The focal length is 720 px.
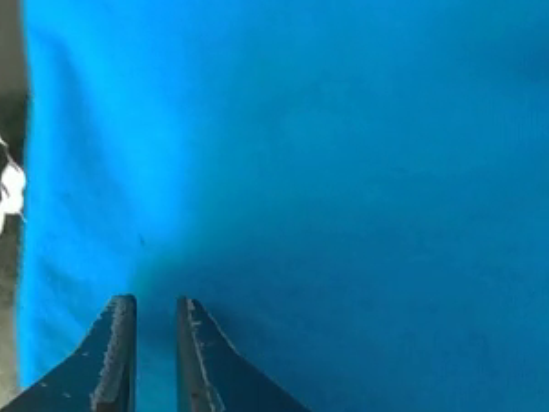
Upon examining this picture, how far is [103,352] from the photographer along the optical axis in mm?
108

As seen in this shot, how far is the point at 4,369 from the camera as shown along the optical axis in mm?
299

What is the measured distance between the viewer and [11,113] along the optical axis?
290 mm

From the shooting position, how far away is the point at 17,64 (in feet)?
0.947

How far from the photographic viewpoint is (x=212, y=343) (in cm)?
11.5

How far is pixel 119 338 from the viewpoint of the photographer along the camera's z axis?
4.61 inches

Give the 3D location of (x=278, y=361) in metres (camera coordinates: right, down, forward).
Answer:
(0.000, 0.033, 0.153)

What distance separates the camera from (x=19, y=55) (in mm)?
288

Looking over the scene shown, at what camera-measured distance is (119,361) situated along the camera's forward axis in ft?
0.353

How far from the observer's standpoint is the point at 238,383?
97 mm
